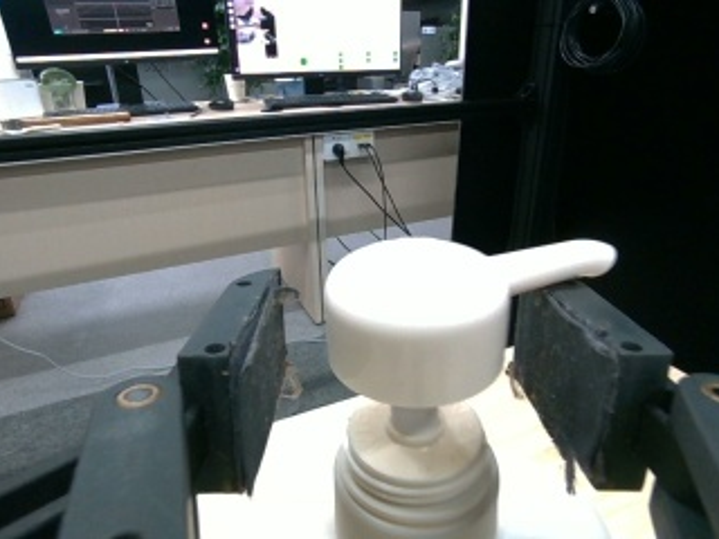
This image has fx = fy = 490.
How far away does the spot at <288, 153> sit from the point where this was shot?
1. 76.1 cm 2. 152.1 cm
2.
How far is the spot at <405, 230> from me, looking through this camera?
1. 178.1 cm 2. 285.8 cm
1.
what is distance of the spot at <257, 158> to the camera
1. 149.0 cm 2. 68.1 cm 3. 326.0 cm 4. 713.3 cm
1.
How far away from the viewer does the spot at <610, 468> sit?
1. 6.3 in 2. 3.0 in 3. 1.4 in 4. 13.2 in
2.
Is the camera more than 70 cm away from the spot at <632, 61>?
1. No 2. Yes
2.
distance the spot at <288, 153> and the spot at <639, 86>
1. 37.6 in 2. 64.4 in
1.
